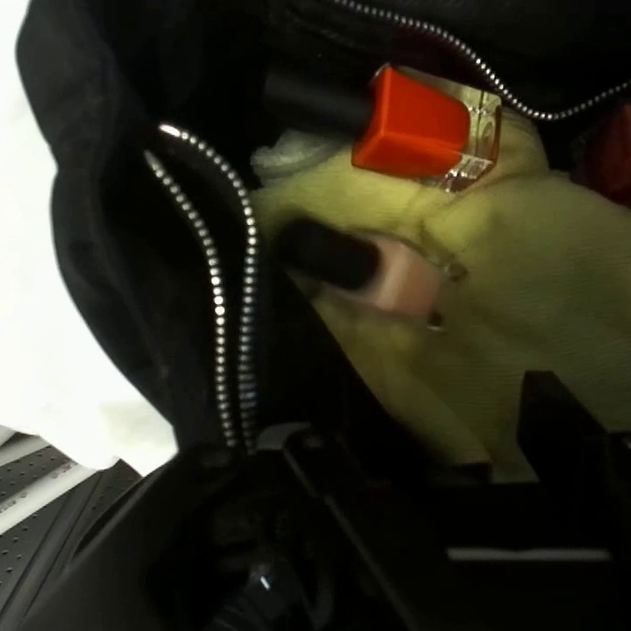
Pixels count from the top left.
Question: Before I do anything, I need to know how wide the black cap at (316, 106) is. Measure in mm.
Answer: 16

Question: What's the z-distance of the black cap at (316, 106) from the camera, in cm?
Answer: 20.7

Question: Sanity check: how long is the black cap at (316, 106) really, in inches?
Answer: 1.4

